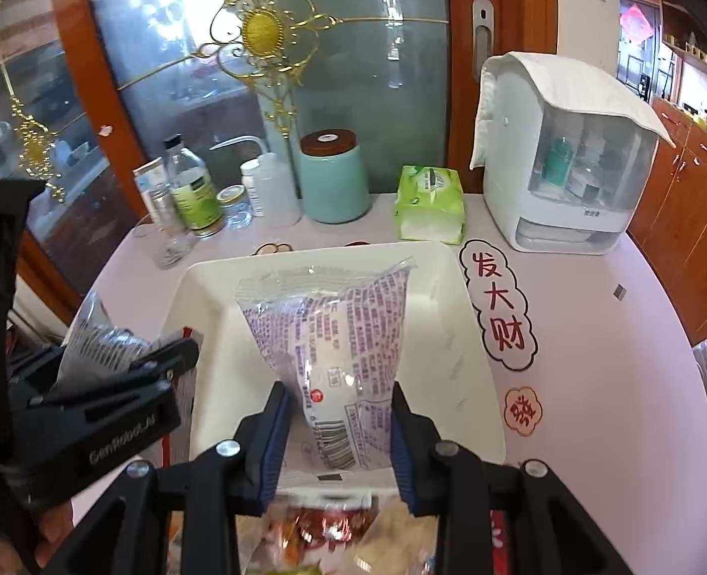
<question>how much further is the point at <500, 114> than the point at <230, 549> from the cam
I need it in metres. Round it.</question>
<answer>0.32 meters.</answer>
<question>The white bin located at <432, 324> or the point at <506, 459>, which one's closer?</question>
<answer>The point at <506, 459>.</answer>
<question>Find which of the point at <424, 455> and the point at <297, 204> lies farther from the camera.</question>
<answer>The point at <297, 204>.</answer>
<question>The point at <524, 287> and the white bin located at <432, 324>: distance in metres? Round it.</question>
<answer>0.16 meters.</answer>
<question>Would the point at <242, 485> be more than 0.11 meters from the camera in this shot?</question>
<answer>No.</answer>
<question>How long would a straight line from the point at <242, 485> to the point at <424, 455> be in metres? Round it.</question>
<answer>0.05 meters.</answer>
